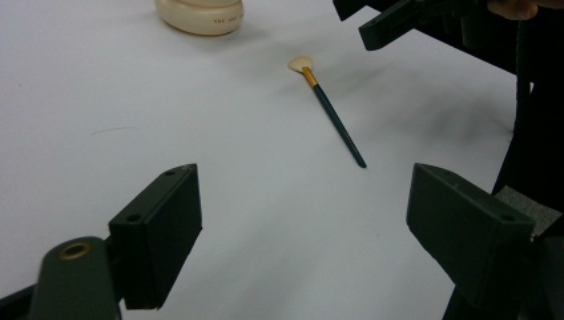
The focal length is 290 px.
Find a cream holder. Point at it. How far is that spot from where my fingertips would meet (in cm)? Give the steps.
Where the fingertips would meet: at (308, 176), depth ≈ 11.2 cm
Cream holder: at (202, 16), depth ≈ 30.6 cm
Ahead = object depth − fingertip depth = 30.6 − 11.2 = 19.4 cm
Right of the fingertips ≈ -9.4 cm
Down from the fingertips ≈ -15.9 cm
Distance = √(ahead² + right² + down²) = √(19.4² + (-9.4)² + (-15.9)²) = 26.8 cm
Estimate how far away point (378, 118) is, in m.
0.295
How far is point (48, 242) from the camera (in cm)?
14.8
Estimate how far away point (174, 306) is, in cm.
14.2
